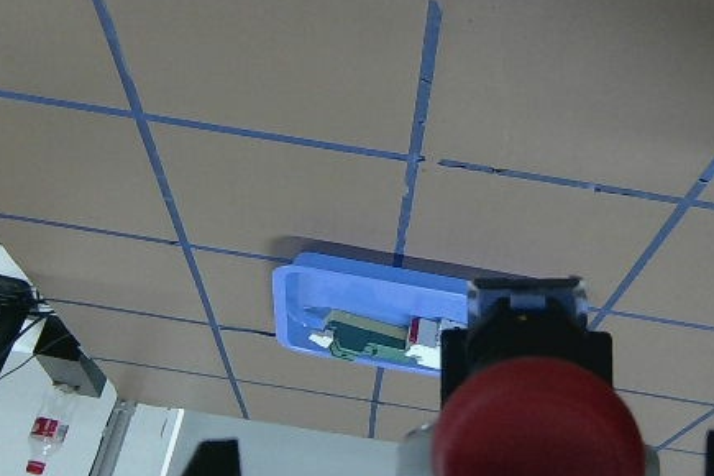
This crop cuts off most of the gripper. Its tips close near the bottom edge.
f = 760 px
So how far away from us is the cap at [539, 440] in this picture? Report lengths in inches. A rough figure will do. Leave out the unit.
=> 5
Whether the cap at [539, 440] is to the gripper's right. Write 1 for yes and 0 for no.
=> 1
